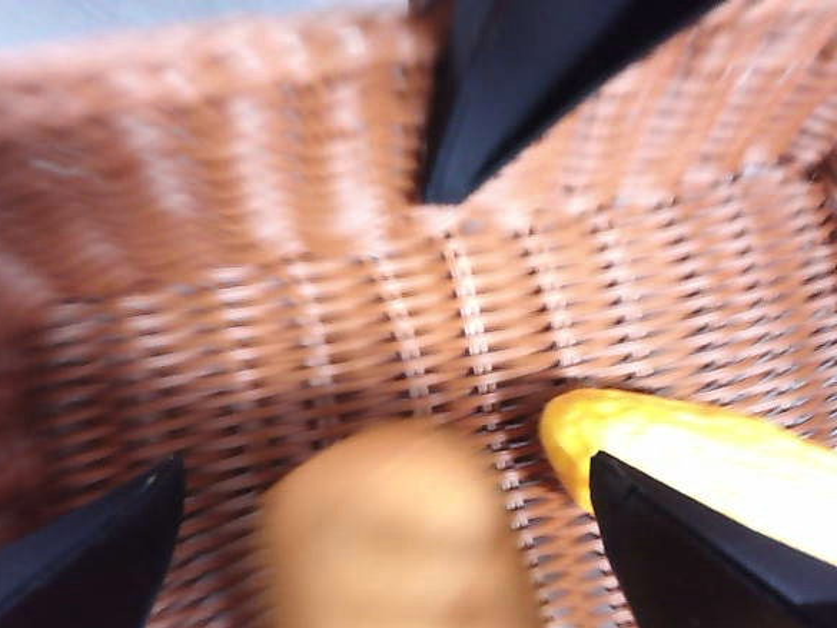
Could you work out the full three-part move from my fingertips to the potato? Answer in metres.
0.002 m to the right, then 0.020 m down, then 0.006 m back

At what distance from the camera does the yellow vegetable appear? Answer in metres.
0.164 m

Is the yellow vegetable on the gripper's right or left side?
right

